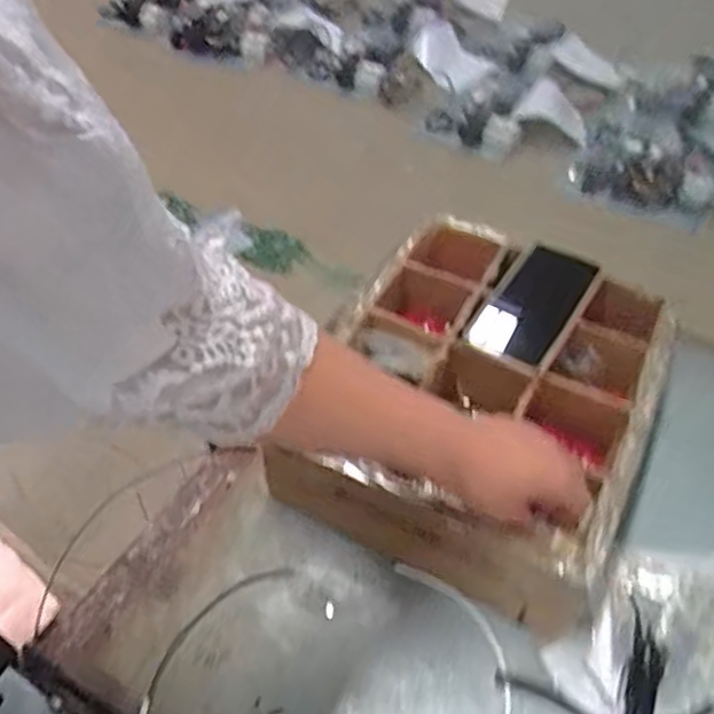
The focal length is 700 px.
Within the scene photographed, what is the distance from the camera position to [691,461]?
694 millimetres

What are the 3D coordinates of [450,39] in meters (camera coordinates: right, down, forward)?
(0.312, -1.054, 2.314)

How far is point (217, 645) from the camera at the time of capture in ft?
1.838

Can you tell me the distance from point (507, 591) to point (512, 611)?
0.070ft

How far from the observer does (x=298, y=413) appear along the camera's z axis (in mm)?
431

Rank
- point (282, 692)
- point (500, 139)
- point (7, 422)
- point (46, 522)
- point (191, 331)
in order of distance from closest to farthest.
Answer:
point (7, 422) → point (191, 331) → point (282, 692) → point (46, 522) → point (500, 139)

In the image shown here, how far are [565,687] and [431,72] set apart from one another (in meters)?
2.147

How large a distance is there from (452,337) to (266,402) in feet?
0.992

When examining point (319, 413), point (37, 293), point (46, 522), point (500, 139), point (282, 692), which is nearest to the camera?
point (37, 293)

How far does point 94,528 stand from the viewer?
1.316m

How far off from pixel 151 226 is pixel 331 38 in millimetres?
2435

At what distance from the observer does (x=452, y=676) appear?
1.795 ft

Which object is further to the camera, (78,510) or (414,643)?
(78,510)

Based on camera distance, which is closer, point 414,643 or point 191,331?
point 191,331

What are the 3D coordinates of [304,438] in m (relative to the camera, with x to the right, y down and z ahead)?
(-0.034, 0.052, 0.443)

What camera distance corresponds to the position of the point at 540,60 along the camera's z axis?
2.583m

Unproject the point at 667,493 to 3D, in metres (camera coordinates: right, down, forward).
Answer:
(0.307, 0.135, 0.694)

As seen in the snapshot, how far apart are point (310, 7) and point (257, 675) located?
8.484ft

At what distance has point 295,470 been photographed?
58.9cm

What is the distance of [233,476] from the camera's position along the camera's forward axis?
677 millimetres

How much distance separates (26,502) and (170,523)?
809mm

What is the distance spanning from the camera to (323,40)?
8.054 ft

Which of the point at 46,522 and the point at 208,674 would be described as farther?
the point at 46,522
